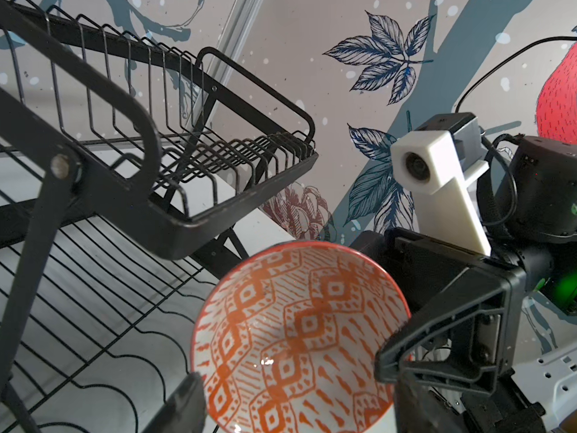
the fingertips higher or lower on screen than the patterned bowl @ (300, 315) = lower
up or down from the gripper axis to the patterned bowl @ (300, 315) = down
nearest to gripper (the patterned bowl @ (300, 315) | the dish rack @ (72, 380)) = the patterned bowl
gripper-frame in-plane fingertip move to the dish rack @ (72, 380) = 7.4 inches to the left and 5.7 inches down
